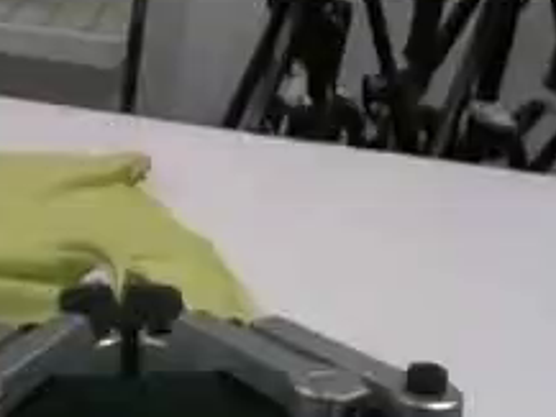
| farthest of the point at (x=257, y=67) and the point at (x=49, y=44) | The point at (x=257, y=67) |
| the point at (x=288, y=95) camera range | 1.189 m |
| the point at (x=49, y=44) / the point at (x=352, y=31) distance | 0.500 m |
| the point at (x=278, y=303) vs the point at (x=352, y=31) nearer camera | The point at (x=278, y=303) |
